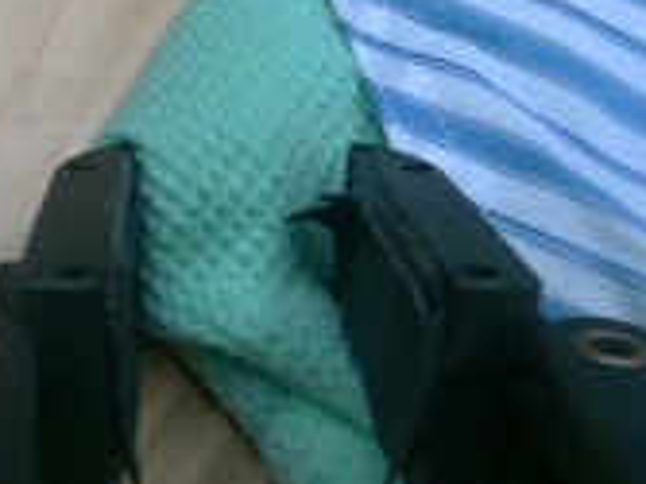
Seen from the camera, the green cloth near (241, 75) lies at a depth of 0.106 meters.
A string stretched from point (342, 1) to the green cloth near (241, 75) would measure 0.020 meters.
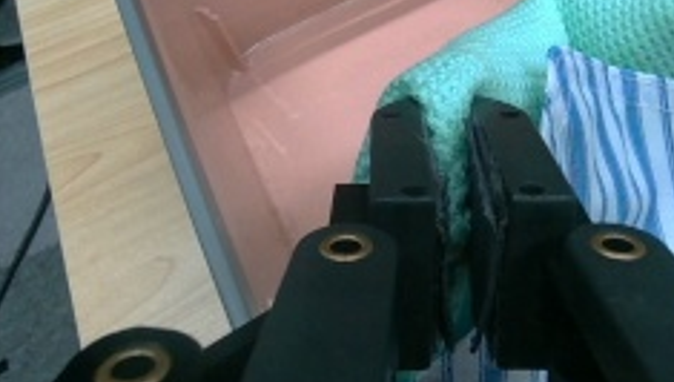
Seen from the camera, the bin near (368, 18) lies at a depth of 0.274 meters.
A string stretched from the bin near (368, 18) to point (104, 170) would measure 0.130 meters.
